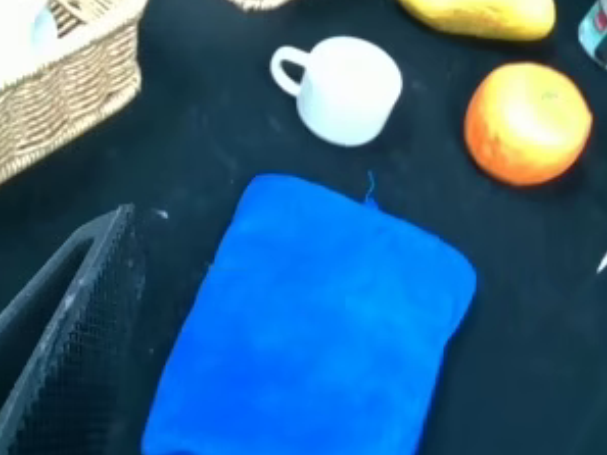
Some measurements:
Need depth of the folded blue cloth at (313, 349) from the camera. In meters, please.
Approximately 0.289 m.
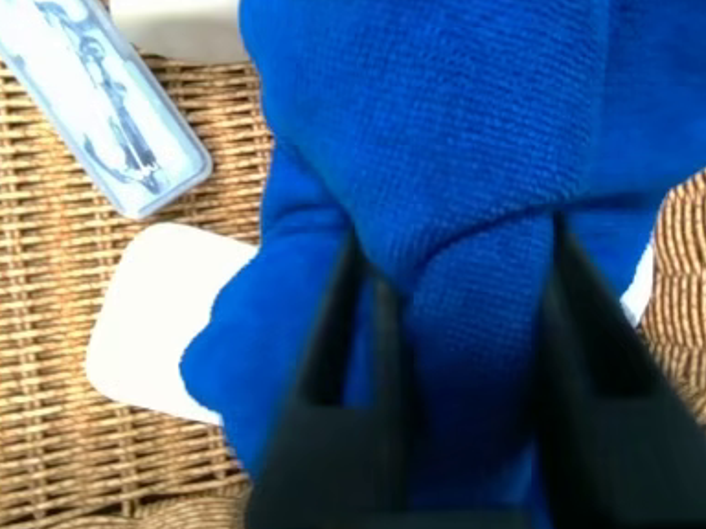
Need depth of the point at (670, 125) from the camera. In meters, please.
Approximately 0.094 m.
